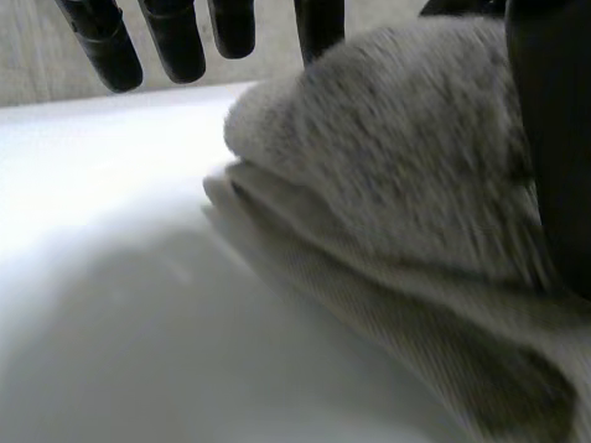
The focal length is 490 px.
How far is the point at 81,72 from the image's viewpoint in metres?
0.598

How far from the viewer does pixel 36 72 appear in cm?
57.8

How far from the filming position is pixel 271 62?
2.323ft

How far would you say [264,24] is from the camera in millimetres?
691
